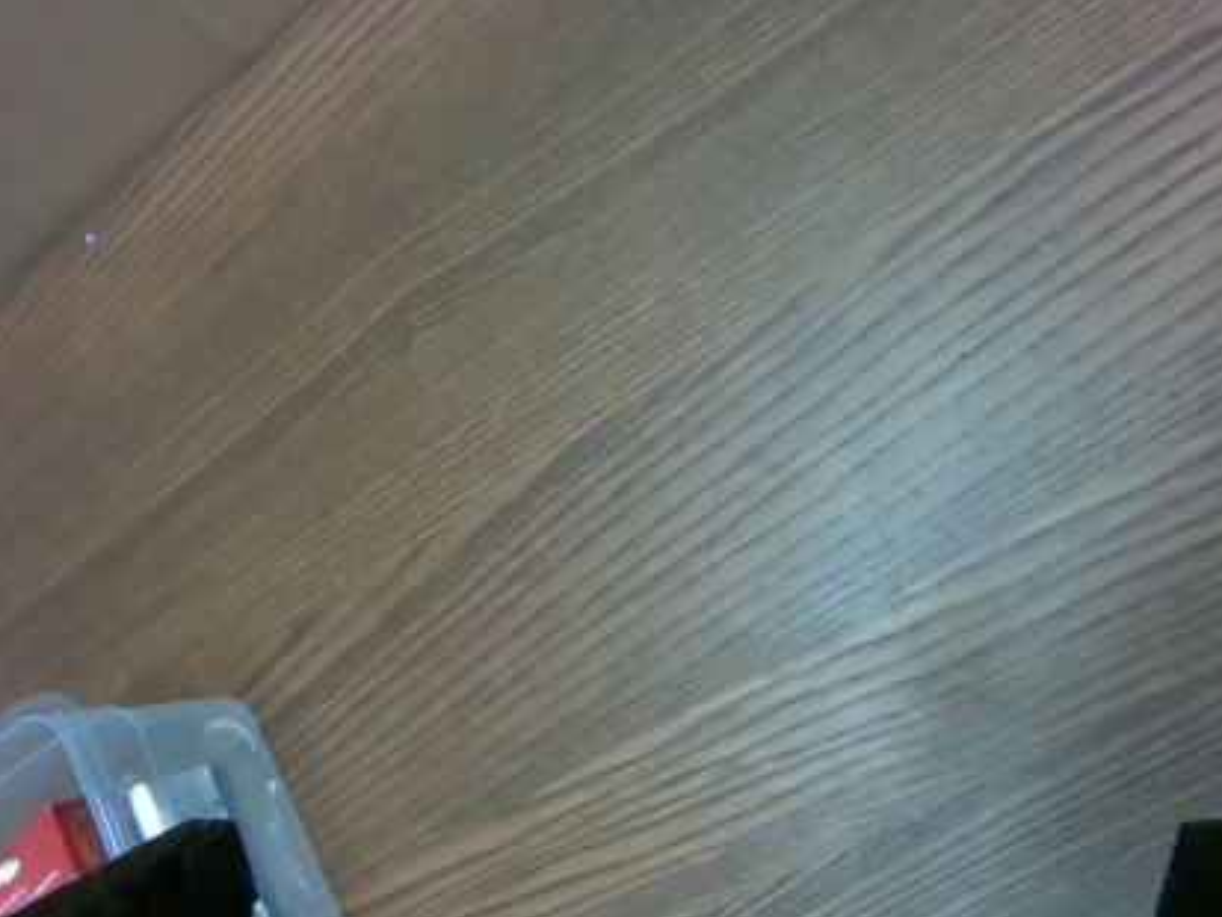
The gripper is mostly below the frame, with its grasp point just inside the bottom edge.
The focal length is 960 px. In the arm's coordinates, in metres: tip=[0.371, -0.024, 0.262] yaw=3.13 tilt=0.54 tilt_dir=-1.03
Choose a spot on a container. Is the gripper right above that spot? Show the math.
Container: pixel (54, 752)
Spot straight below the gripper: (918, 635)
Error right in the picture: about -0.333 m
Error up in the picture: about -0.054 m
Picture right, in the arm's axes = (cos(yaw), sin(yaw)) = (cos(3.13), sin(3.13)) = (-1.000, 0.012)
Picture up, in the arm's axes = (-sin(yaw), cos(yaw)) = (-0.012, -1.000)
Move = error right * picture right + error up * picture up = -0.333 * (-1.000, 0.012) + (-0.054) * (-0.012, -1.000) = (0.334, 0.050) m
Target = tip + move = (0.371, -0.024) + (0.334, 0.050) = (0.705, 0.026) m
Length of the move = sqrt(0.334^2 + 0.050^2) = 0.338 m
Lined up (within 0.02 m)? 0.338 >= 0.02, so no
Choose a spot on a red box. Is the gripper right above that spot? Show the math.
Red box: pixel (54, 853)
Spot straight below the gripper: (918, 635)
Error right in the picture: about -0.339 m
Error up in the picture: about -0.096 m
Picture right, in the arm's axes = (cos(yaw), sin(yaw)) = (cos(3.13), sin(3.13)) = (-1.000, 0.012)
Picture up, in the arm's axes = (-sin(yaw), cos(yaw)) = (-0.012, -1.000)
Move = error right * picture right + error up * picture up = -0.339 * (-1.000, 0.012) + (-0.096) * (-0.012, -1.000) = (0.340, 0.092) m
Target = tip + move = (0.371, -0.024) + (0.340, 0.092) = (0.711, 0.068) m
Length of the move = sqrt(0.340^2 + 0.092^2) = 0.352 m
Lined up (within 0.02 m)? 0.352 >= 0.02, so no
